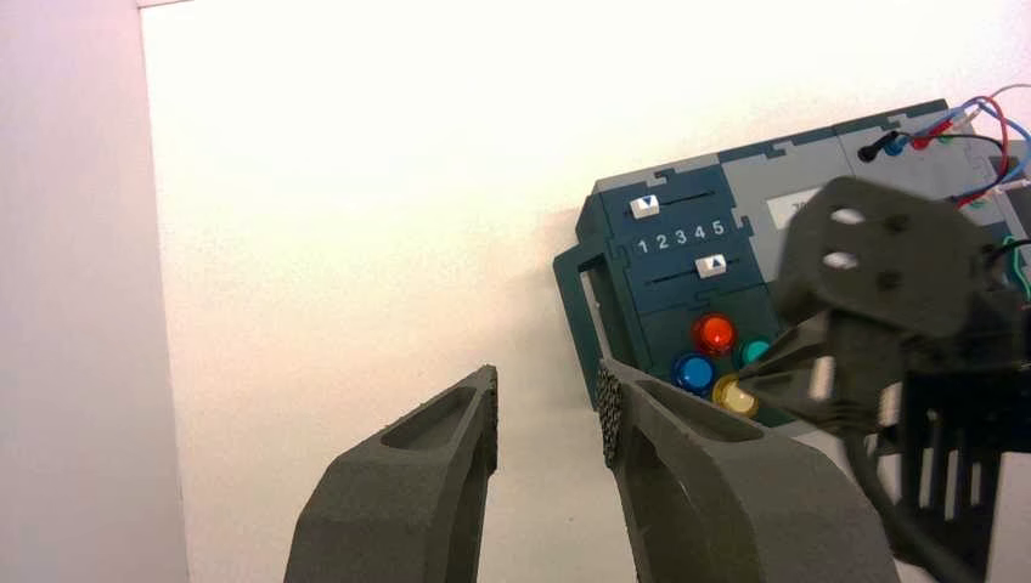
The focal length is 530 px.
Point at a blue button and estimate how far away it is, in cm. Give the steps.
Location: (692, 367)
Endpoints: (675, 363), (711, 381)
Span in the image = √((711 − 675)² + (381 − 363)²) = 40 px
Real span ≈ 2.7 cm
Depth = focal length × real span ÷ span in the image = 530 × 2.7 ÷ 40 = 35.8 cm
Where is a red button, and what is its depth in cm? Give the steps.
Location: (714, 333)
Endpoints: (694, 341), (734, 327)
Span in the image = √((734 − 694)² + (341 − 327)²) = 42 px
Real span ≈ 2.9 cm
Depth = focal length × real span ÷ span in the image = 530 × 2.9 ÷ 42 = 36.6 cm
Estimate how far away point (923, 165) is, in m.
0.405
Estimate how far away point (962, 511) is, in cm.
19.4
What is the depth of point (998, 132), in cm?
51.5
